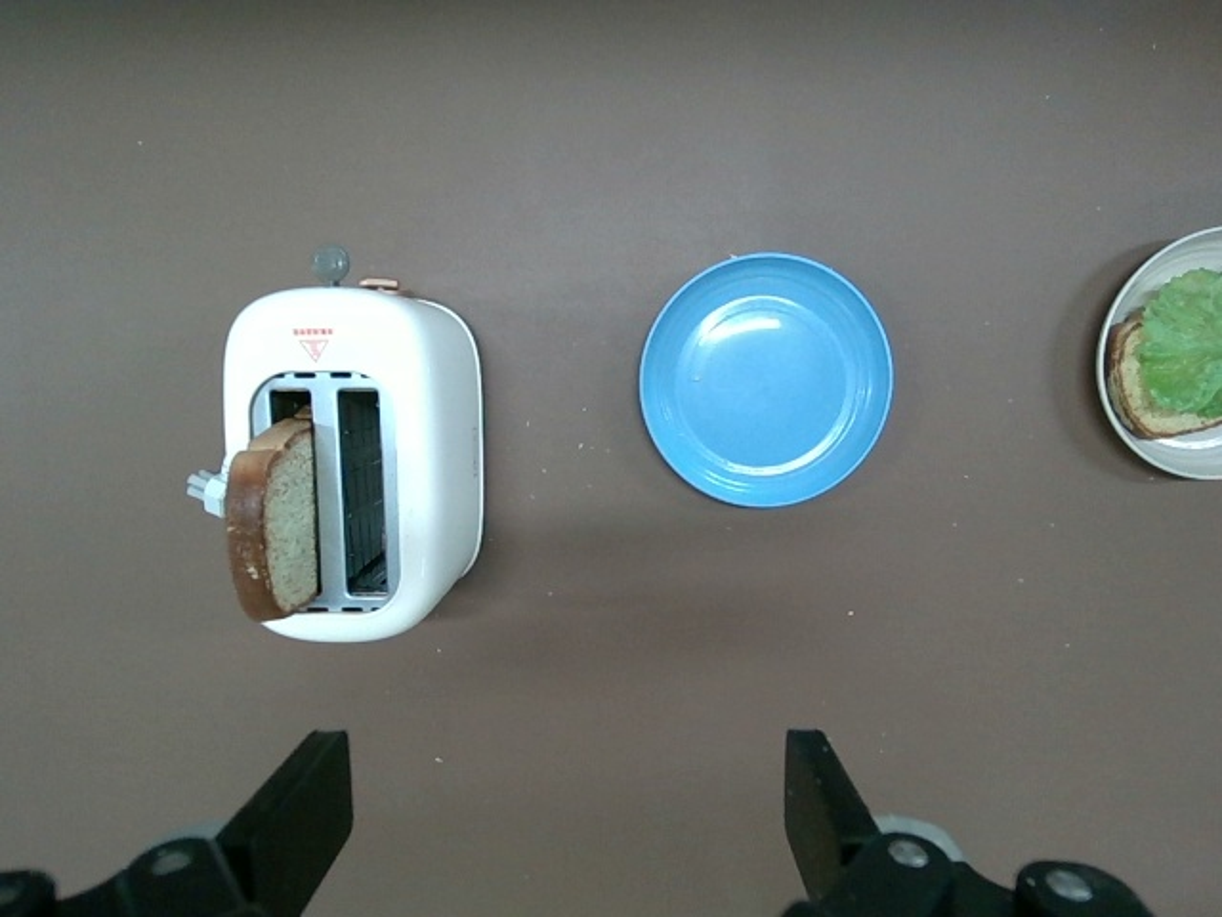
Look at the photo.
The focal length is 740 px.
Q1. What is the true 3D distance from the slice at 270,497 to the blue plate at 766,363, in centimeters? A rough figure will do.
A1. 38 centimeters

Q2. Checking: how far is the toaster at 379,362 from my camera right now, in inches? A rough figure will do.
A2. 17 inches

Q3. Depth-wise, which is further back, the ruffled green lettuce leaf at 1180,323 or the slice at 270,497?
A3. the ruffled green lettuce leaf

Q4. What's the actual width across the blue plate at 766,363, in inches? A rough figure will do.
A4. 8 inches

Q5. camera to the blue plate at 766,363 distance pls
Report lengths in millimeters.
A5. 594 millimeters

